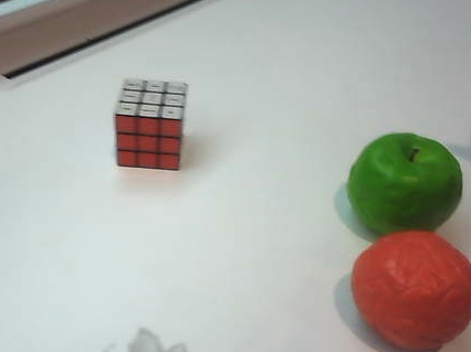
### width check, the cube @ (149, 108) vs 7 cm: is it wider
no

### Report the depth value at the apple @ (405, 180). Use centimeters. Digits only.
35.4

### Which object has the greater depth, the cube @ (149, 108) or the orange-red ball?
cube

